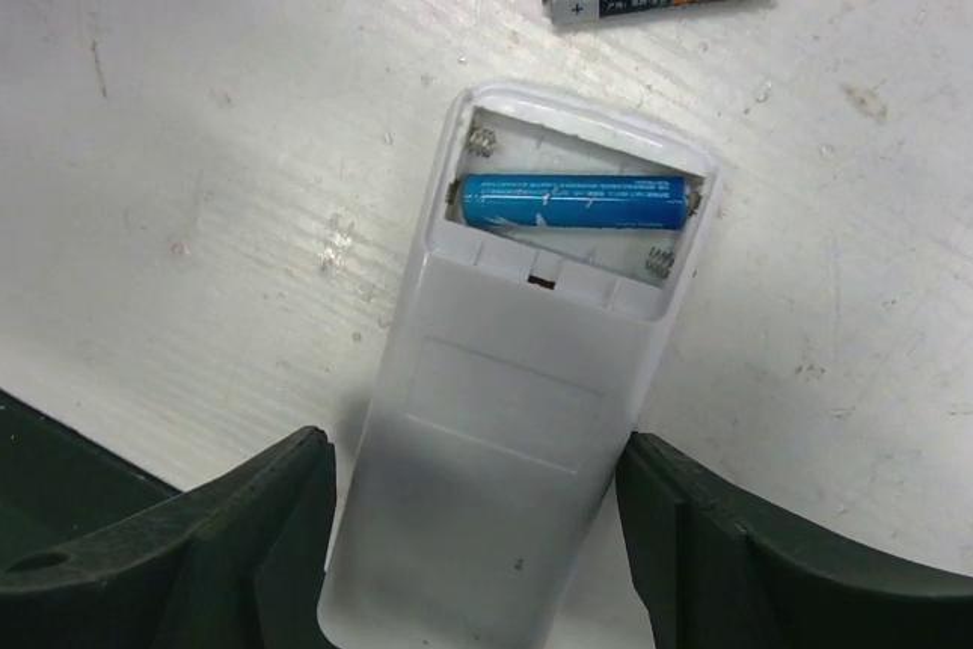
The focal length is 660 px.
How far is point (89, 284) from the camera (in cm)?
15.8
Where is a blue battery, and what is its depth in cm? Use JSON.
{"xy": [509, 199], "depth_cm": 12.7}
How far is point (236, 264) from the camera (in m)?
0.15
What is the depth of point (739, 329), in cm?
14.1
